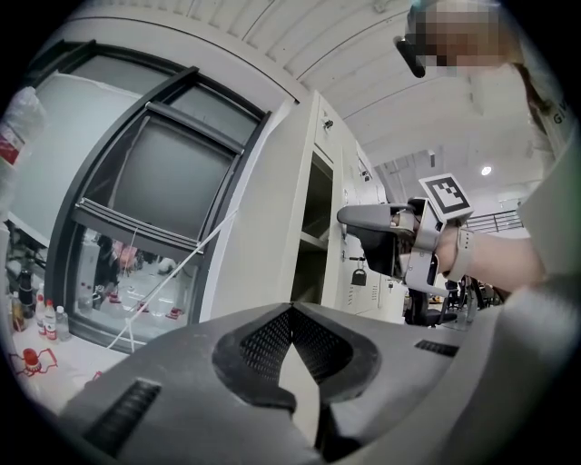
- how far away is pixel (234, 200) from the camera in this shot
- 0.810 m.
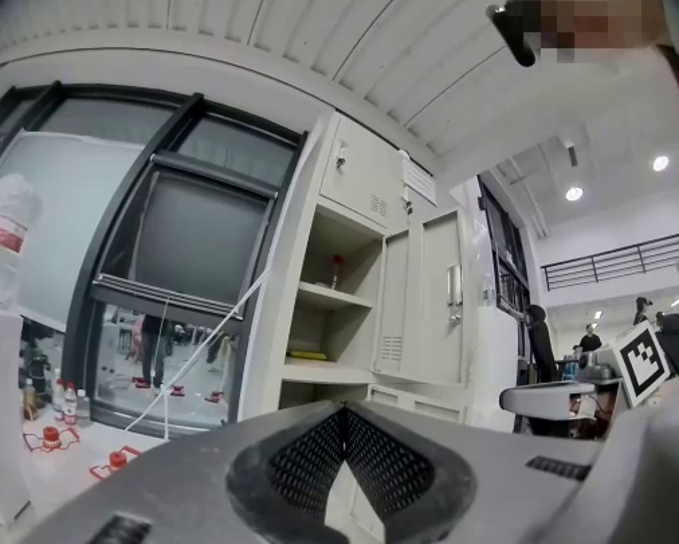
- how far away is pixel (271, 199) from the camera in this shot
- 1.274 m.
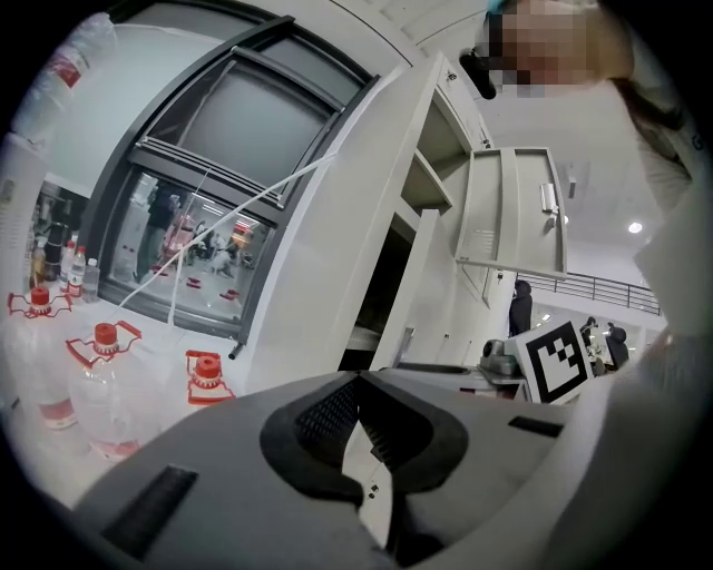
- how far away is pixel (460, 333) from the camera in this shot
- 0.489 m.
